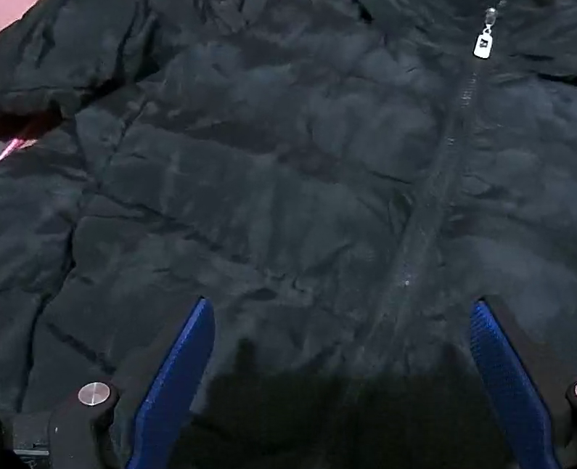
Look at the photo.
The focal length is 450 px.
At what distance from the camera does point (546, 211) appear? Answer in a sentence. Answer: It's 20.2 cm away.
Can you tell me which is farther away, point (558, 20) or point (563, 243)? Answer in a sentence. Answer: Point (558, 20) is further away.
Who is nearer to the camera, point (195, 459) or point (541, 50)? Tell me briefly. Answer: Looks like point (195, 459).
